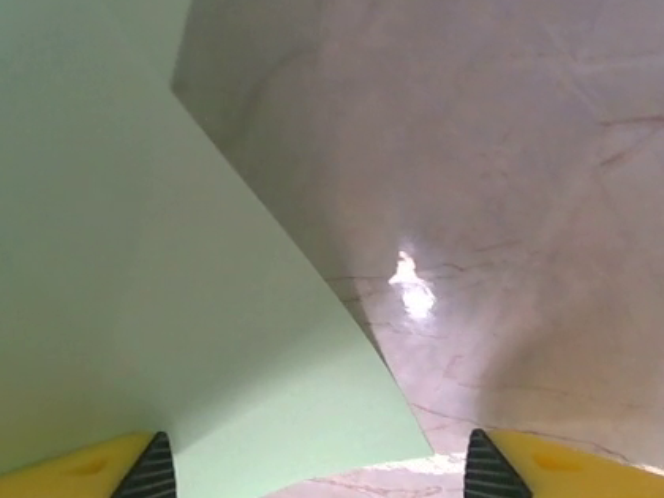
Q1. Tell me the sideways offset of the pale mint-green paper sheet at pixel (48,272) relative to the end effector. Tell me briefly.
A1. From here, 3.9 centimeters left.

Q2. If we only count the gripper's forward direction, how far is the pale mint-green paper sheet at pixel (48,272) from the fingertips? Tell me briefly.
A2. 0.9 centimeters along the approach axis.

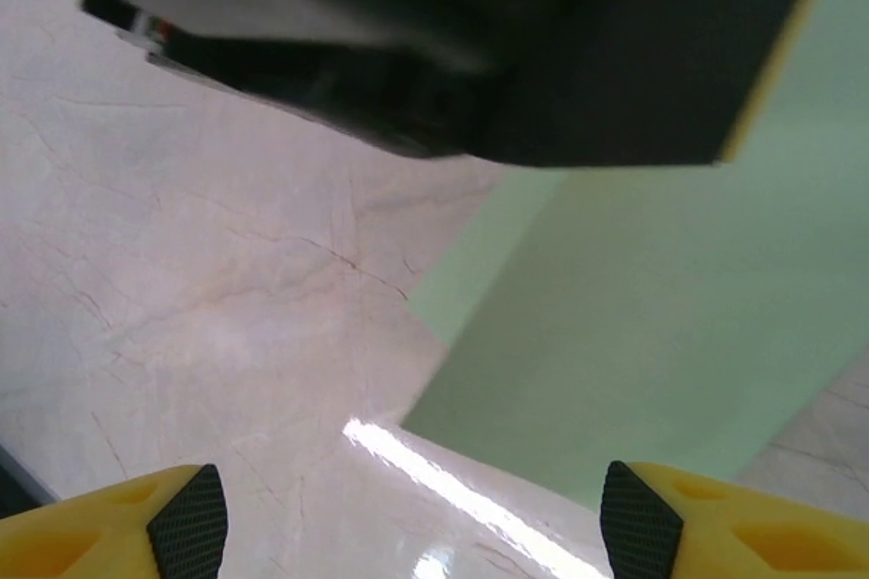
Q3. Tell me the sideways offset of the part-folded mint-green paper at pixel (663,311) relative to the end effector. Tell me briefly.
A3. From here, 6.8 centimeters right.

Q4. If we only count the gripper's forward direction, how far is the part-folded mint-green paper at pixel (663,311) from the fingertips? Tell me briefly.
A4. 6.7 centimeters along the approach axis.

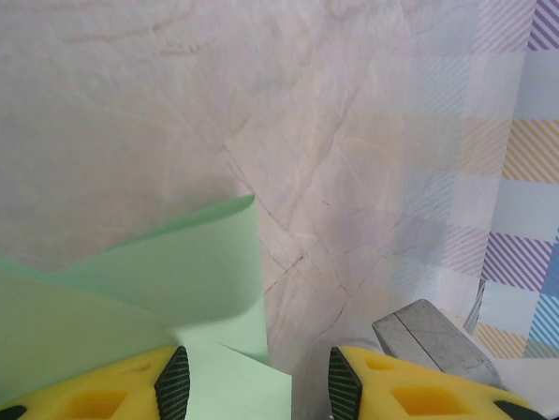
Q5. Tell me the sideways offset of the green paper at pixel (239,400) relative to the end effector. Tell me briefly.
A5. From here, 0.5 centimeters left.

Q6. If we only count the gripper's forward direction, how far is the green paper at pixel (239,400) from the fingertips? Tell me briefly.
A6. 1.1 centimeters along the approach axis.

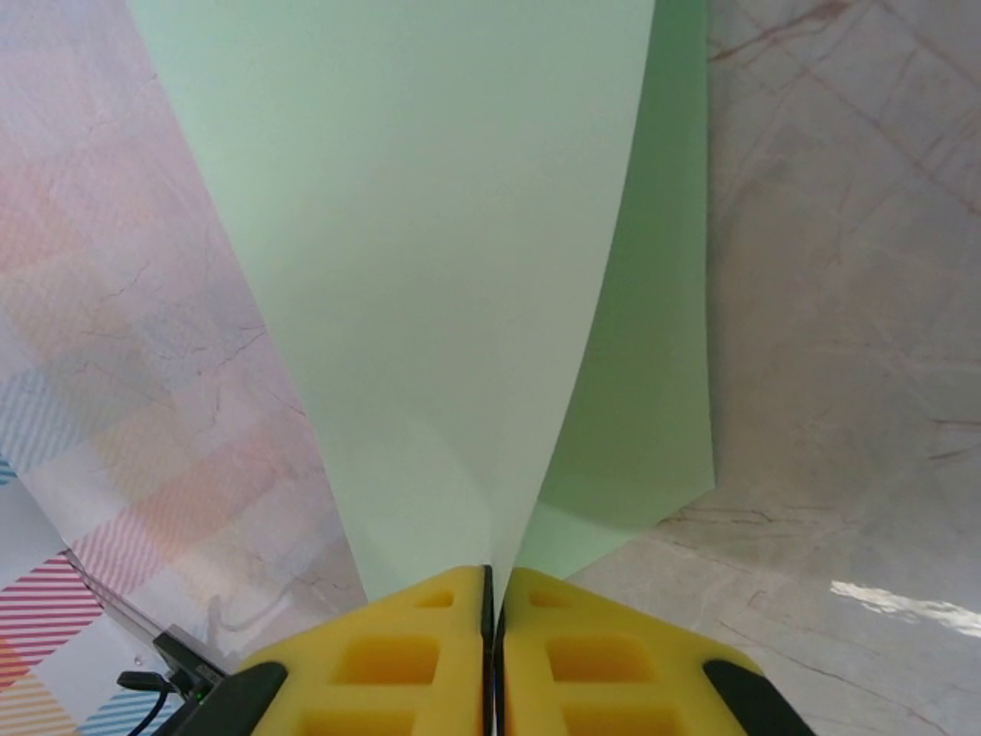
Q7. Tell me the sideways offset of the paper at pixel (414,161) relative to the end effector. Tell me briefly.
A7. From here, 1.2 centimeters left.

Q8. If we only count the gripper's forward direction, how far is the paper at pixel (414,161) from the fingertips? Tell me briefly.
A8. 2.8 centimeters along the approach axis.

